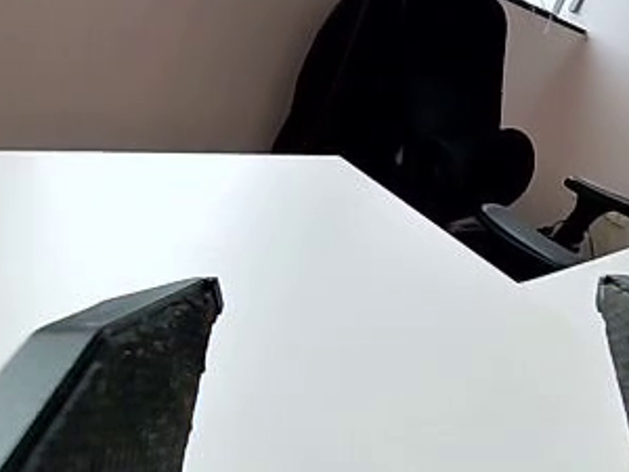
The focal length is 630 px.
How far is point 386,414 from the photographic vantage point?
1.121ft

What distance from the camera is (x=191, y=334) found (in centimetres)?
9.4

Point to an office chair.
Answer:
[422,55]

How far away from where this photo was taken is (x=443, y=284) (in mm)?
503

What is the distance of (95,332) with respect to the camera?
2.91 inches

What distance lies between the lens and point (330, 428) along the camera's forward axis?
0.319 meters

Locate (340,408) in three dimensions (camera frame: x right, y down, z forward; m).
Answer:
(0.014, 0.091, 0.336)

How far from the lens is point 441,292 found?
0.488 meters

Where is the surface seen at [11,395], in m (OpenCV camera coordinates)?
(-0.029, 0.016, 0.067)

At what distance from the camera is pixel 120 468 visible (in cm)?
7.4

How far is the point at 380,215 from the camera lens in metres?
0.582
